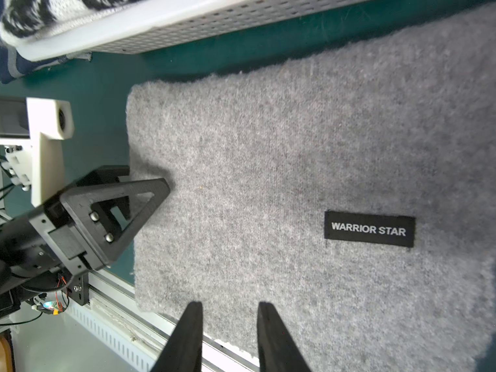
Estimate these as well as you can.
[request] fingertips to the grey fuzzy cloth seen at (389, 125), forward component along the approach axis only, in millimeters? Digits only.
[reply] 88
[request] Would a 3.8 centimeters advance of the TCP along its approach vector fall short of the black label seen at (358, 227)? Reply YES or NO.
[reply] YES
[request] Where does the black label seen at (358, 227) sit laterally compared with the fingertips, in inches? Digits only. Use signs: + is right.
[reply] +3.7
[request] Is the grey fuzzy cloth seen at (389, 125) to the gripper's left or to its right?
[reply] right
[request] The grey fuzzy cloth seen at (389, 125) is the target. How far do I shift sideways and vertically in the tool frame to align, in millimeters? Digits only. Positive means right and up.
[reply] (+107, +61)
